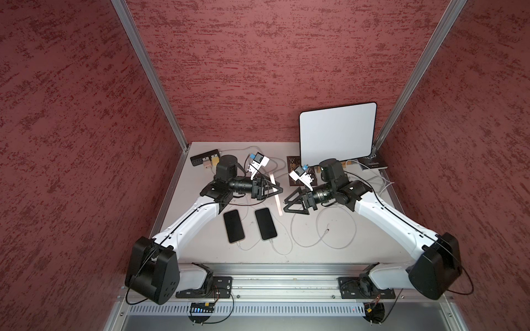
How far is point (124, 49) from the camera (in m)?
0.76
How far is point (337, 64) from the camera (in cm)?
88.7
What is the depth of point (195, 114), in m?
1.10
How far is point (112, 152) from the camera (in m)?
0.70
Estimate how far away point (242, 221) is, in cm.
92.2
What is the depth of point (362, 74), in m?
0.92
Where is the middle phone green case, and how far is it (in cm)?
(265, 221), 91.5 cm
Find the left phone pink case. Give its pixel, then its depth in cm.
(232, 220), 92.8 cm
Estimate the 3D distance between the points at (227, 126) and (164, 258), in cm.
85.9
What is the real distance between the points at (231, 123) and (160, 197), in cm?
54.2
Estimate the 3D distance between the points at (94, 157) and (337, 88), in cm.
100.7
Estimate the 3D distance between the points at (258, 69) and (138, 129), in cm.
57.9
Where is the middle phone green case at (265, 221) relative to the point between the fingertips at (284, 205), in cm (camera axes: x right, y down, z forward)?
-7.3, 12.0, 23.3
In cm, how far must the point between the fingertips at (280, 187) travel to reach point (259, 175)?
8.7
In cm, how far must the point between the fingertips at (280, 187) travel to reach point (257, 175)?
9.2
